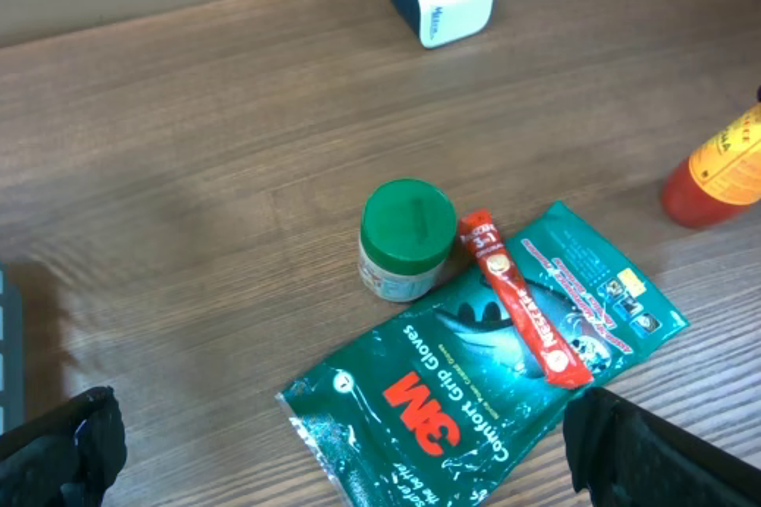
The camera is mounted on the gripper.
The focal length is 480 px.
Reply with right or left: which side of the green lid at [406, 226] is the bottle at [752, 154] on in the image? right
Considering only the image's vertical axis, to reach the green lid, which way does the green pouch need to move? up
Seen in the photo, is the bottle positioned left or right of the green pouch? right
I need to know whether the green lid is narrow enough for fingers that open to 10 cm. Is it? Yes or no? Yes.
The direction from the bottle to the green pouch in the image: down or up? down
